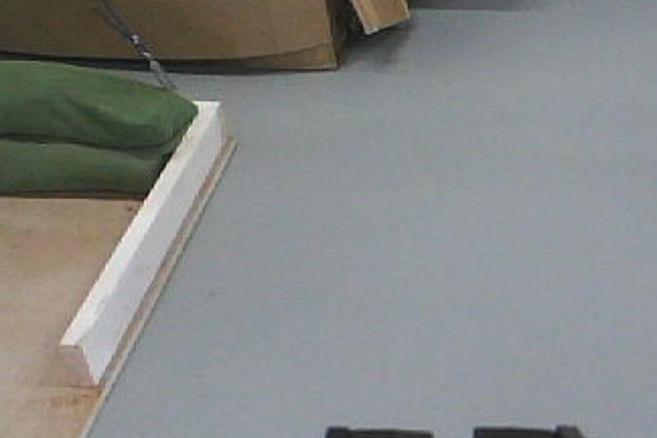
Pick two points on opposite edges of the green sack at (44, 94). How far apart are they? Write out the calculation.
True size ≈ 12.7 cm
Opposite edges: (42, 139), (47, 64)
Size in pixels = √((47 - 42)² + (139 - 64)²) = 75 px
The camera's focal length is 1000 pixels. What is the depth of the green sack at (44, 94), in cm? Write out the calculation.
Depth = focal length × true size / size in pixels = 1000 × 12.7 / 75 = 169.3 cm
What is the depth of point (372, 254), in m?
1.63
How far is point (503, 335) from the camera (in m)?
1.47
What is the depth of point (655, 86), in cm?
206.5
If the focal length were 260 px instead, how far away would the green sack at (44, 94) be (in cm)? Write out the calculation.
Depth = focal length × true size / size in pixels = 260 × 12.7 / 75 = 44.0 cm
